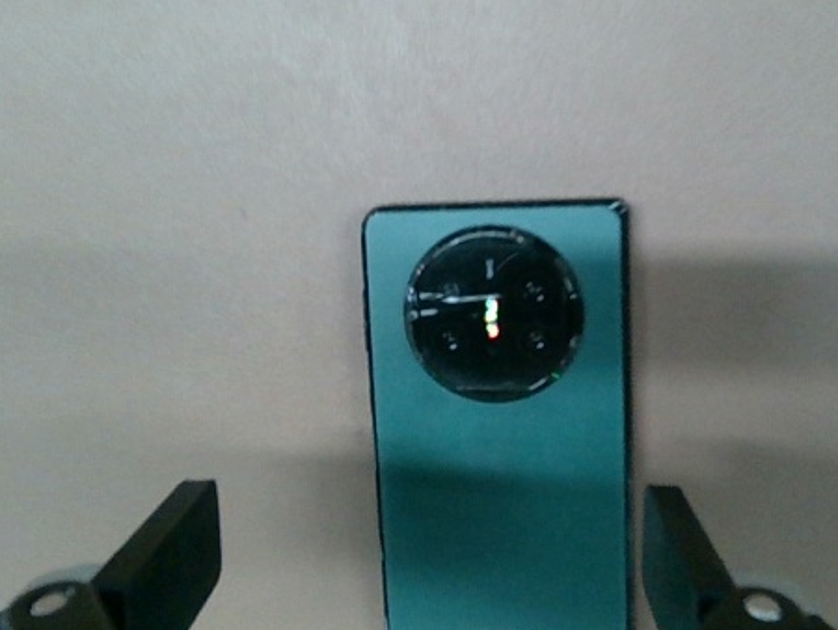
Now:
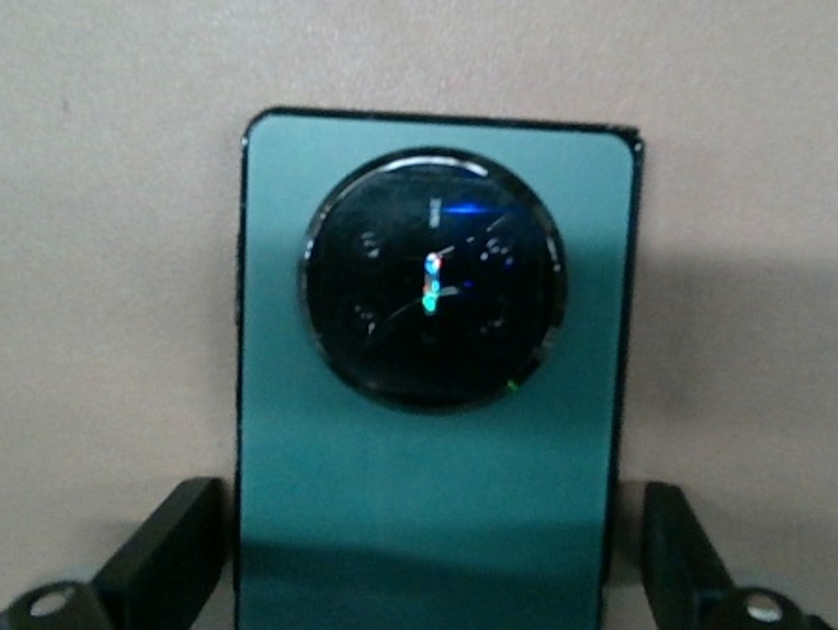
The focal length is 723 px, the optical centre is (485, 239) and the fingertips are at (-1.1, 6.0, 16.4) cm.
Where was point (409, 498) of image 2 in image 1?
[489, 460]
